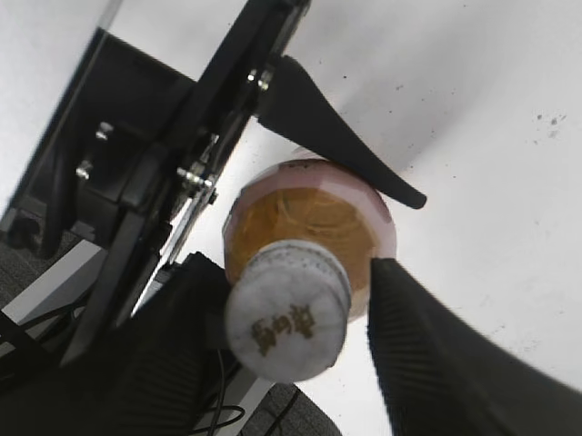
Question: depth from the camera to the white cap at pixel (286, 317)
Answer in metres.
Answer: Close to 0.10 m.

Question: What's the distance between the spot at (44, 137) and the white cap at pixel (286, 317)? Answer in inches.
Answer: That's roughly 2 in.

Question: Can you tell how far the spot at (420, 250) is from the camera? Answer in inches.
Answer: The depth is 12 in.

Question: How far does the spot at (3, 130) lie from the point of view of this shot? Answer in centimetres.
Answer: Its depth is about 8 cm.

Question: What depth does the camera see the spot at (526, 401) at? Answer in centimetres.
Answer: Close to 6 cm.

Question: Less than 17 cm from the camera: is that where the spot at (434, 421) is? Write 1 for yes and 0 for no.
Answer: 1

